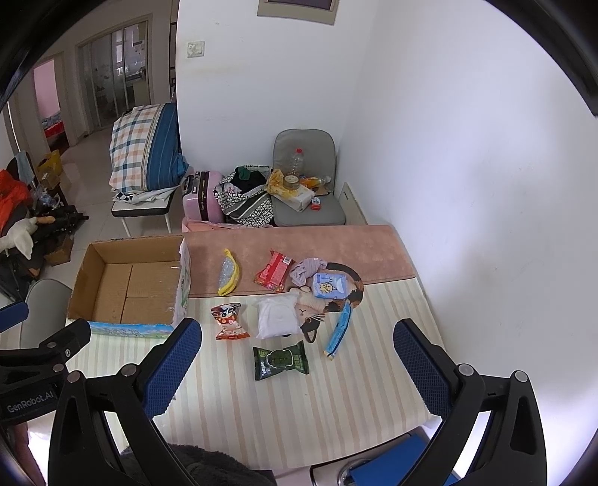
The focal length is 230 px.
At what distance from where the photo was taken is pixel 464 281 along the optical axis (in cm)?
52.2

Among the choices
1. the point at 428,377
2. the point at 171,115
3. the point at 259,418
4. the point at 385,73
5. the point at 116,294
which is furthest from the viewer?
the point at 171,115

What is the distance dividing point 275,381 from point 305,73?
1.318m

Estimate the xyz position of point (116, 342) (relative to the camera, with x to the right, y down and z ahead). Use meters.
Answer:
(-0.483, 0.238, 0.444)

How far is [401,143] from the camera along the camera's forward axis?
74.4 centimetres

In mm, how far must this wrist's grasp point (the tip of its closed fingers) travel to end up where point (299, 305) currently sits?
493

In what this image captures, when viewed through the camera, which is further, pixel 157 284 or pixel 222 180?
pixel 222 180

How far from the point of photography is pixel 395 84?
0.683m

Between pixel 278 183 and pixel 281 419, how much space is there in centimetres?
115.0

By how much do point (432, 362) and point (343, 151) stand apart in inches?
54.69

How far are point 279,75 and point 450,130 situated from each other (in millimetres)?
887

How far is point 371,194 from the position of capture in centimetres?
102.2

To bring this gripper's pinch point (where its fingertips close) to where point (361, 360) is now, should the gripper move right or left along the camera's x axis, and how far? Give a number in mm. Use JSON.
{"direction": "right", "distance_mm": 169}

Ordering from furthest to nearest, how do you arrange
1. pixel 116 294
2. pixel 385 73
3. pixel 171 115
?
pixel 171 115, pixel 385 73, pixel 116 294

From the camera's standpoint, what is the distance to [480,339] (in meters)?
0.440

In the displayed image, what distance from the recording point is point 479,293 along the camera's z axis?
1.517 ft

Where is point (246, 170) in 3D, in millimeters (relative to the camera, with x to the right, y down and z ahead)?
(-307, -509, 1329)

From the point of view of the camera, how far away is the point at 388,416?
444 mm

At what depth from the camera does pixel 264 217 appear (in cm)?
126.9

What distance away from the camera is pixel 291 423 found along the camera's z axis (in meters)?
0.420

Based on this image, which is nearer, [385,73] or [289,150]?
[385,73]

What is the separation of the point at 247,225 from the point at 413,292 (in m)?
0.924

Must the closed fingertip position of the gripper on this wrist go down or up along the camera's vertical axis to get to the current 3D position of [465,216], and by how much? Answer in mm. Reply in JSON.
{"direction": "up", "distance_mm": 139}

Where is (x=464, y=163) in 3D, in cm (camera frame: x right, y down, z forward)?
(46.4, -24.9, 47.6)

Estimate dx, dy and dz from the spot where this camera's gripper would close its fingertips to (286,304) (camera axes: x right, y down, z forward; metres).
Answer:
(-0.026, 0.087, 0.424)

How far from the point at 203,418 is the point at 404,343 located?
1.692ft
